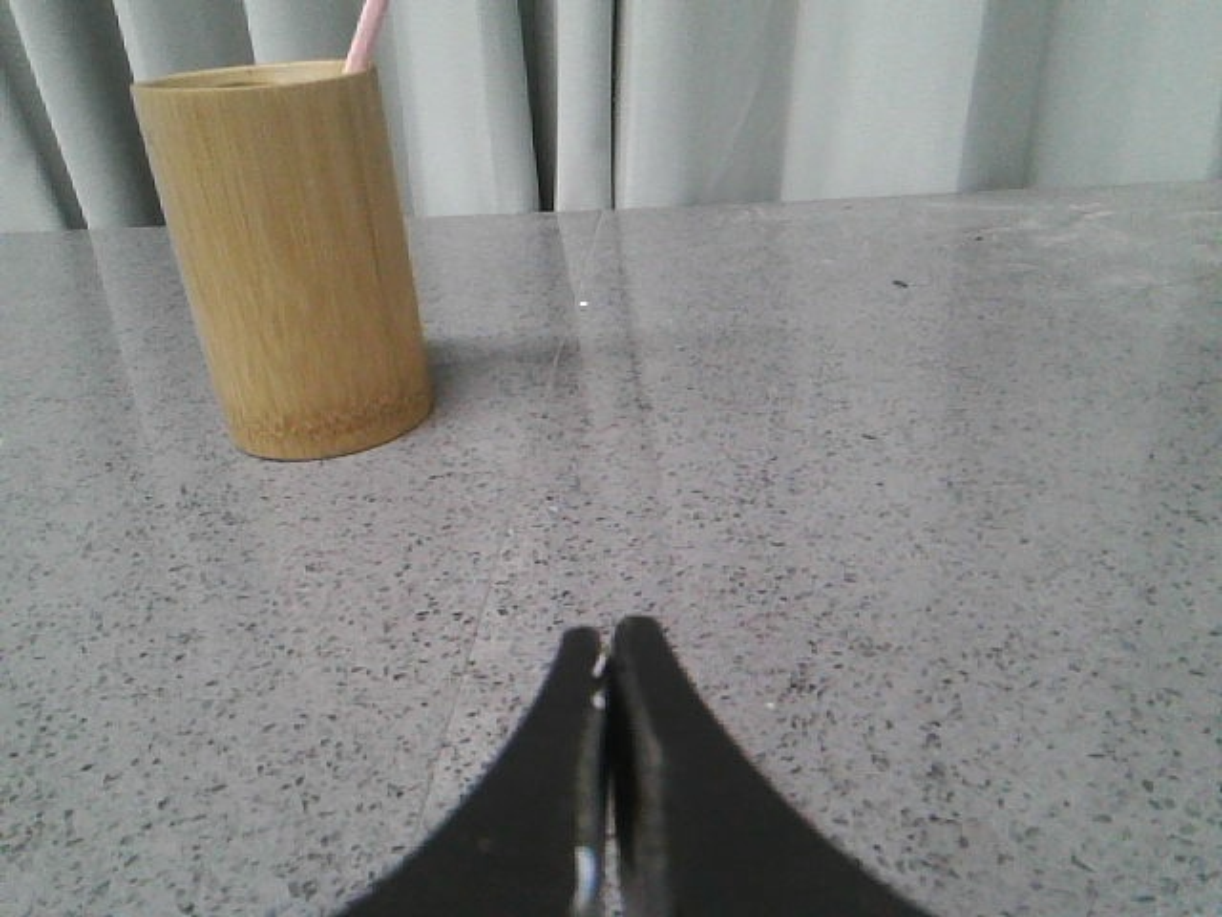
What's the length of the vector from the bamboo cup at (293, 260) to the chopstick at (365, 31) (mm)?

80 millimetres

What's the physical length of the bamboo cup (mm)?

147 millimetres

Is the bamboo cup small enough across to fit a 130 millimetres opening? Write 1 for yes and 0 for no.

1

